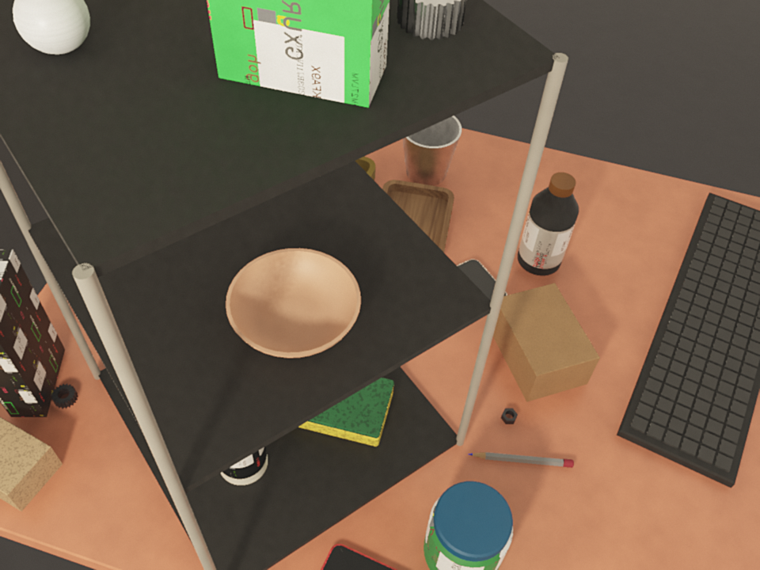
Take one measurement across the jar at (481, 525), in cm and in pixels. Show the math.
Actual size ~ 7.9 cm
Edge pixels: (427, 525), (512, 525)
Apparent size = 512 - 427 = 85 px
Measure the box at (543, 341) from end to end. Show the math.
Actual size ~ 12.6 cm
Edge pixels: (518, 293), (568, 389)
Apparent size = sqrt((568 - 518)**2 + (389 - 293)**2) = 108 px
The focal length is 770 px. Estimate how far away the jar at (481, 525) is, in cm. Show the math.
Depth = focal length * actual size / apparent size = 770 * 7.9 / 85 = 71.6 cm
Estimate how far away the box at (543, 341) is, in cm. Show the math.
Depth = focal length * actual size / apparent size = 770 * 12.6 / 108 = 89.8 cm
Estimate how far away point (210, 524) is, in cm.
78.5
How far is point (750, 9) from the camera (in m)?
3.08
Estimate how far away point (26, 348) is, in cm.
80.5
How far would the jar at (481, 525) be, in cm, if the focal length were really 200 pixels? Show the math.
Depth = focal length * actual size / apparent size = 200 * 7.9 / 85 = 18.6 cm
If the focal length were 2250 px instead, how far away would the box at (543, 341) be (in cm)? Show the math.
Depth = focal length * actual size / apparent size = 2250 * 12.6 / 108 = 262.5 cm
